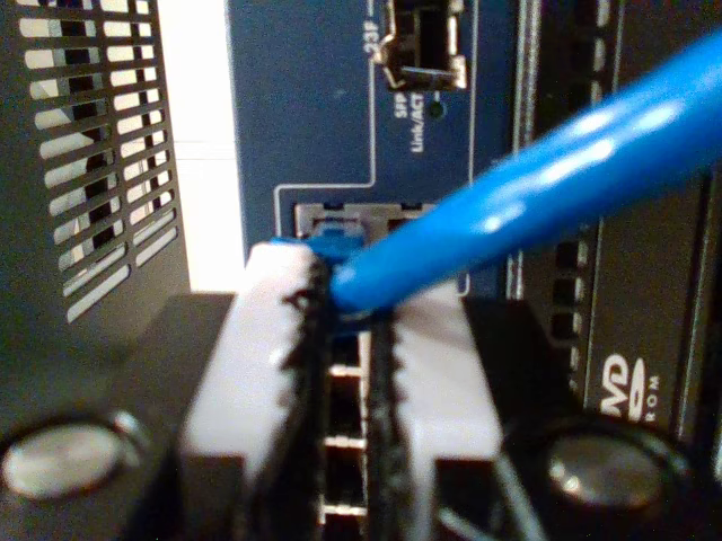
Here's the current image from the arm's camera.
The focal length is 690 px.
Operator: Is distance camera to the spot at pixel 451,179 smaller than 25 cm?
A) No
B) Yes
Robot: B) Yes
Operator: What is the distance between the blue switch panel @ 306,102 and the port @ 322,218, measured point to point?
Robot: 1.9 cm.
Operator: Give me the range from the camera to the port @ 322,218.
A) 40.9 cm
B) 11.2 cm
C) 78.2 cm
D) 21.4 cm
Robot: B) 11.2 cm
